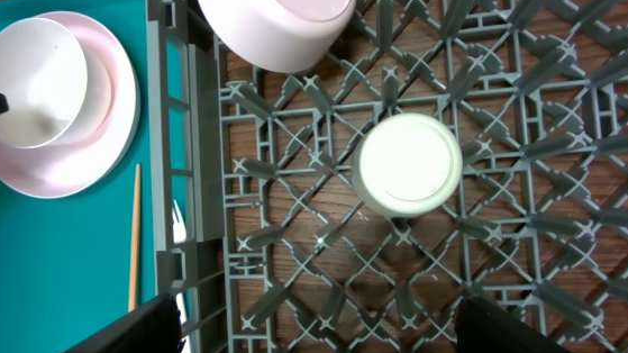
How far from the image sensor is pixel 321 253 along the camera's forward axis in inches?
12.53

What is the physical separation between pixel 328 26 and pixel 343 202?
145mm

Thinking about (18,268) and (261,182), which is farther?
(18,268)

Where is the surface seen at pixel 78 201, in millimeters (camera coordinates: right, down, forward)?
(-241, 26, 373)

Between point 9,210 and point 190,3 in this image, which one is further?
point 9,210

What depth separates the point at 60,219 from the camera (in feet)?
1.232

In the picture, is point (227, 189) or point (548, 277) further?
point (227, 189)

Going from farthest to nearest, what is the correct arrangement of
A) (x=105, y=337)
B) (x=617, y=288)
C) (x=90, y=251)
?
(x=90, y=251), (x=617, y=288), (x=105, y=337)

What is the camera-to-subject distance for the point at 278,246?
328 mm

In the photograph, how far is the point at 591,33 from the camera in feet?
0.931

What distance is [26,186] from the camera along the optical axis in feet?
1.211

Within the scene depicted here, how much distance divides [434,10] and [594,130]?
0.525 feet

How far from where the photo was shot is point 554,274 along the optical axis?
280 mm

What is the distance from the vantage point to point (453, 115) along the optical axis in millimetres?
297

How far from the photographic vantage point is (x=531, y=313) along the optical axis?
0.279 m

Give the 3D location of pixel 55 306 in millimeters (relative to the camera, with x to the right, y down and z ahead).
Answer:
(-264, 133, 371)

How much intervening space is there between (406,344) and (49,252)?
36.3cm

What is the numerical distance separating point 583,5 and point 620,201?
0.153 m

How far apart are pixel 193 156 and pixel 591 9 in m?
0.327

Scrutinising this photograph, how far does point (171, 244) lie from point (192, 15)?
0.613 feet

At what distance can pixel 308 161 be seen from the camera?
0.324m

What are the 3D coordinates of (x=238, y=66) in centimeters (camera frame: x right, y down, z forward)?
(-7.2, -10.4, 34.9)

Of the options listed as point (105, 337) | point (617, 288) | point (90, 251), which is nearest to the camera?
point (105, 337)
